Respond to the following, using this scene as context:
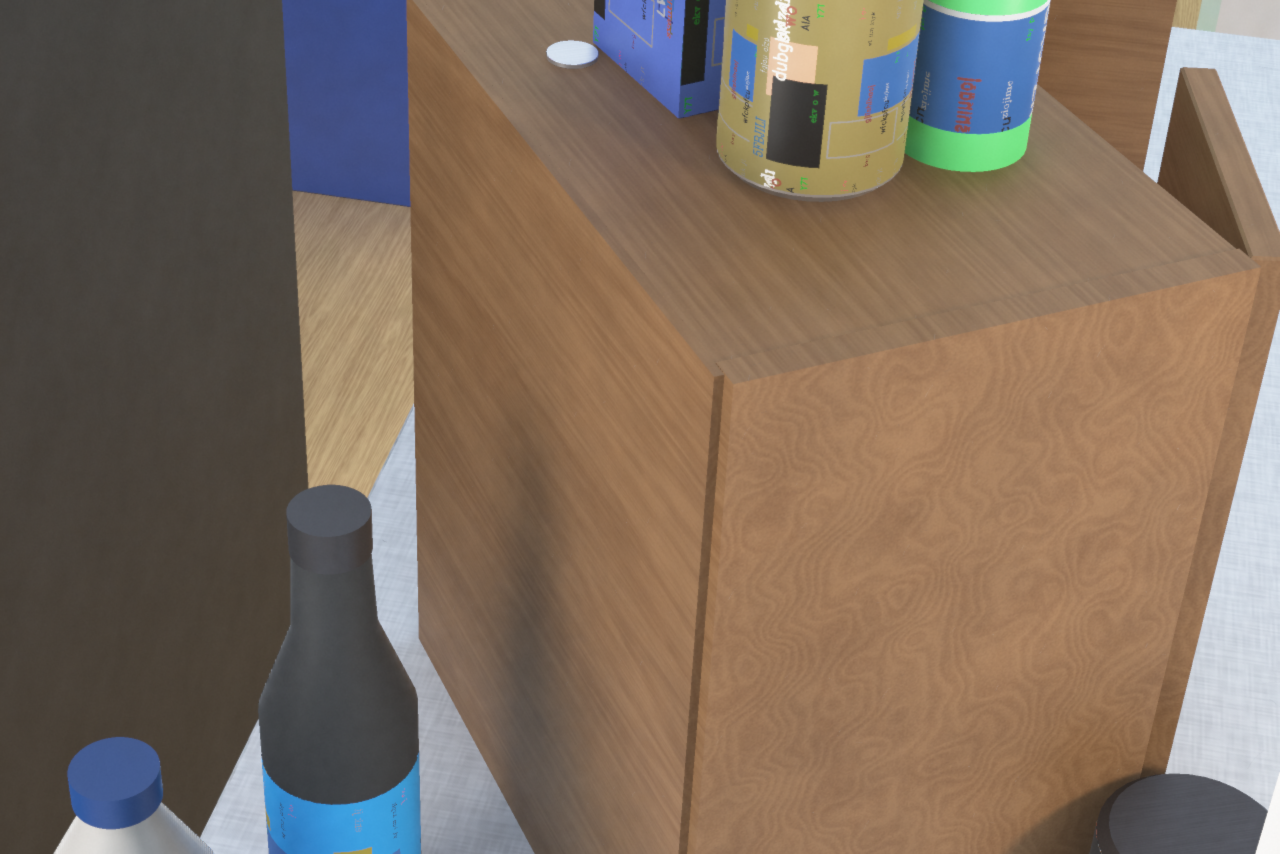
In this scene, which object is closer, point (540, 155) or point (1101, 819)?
point (540, 155)

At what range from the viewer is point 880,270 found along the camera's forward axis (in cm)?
74.7

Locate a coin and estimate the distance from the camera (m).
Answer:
(572, 54), 0.859 m

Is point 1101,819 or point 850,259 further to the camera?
point 1101,819

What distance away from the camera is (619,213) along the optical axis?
769 mm

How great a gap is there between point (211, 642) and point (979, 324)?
1.29m

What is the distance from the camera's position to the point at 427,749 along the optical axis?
1.04 metres

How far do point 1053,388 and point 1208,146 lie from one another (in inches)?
5.45

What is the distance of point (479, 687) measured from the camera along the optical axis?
3.334 ft

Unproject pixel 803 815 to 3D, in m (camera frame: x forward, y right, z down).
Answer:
(0.822, 0.059, 0.140)

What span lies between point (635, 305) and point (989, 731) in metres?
0.22

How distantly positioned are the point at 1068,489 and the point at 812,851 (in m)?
0.17

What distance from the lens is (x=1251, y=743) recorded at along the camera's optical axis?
1065 mm

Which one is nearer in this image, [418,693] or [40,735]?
[418,693]

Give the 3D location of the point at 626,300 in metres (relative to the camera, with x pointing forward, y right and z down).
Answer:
(0.748, -0.004, -0.042)

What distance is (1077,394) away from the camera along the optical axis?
75.6 cm

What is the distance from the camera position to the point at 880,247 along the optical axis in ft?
2.49

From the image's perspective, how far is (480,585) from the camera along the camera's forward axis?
98.0 centimetres
